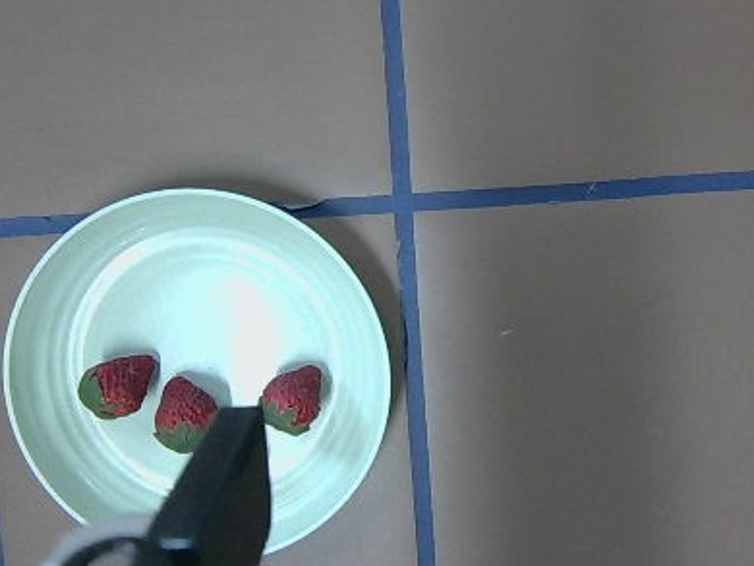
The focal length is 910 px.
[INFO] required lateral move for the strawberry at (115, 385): left
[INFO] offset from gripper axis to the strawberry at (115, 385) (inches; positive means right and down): (-7.7, 4.3)
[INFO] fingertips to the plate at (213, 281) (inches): 13.6
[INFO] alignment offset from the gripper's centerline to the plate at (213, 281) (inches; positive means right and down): (-6.0, 2.5)
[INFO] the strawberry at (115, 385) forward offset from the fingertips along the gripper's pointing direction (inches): 10.7
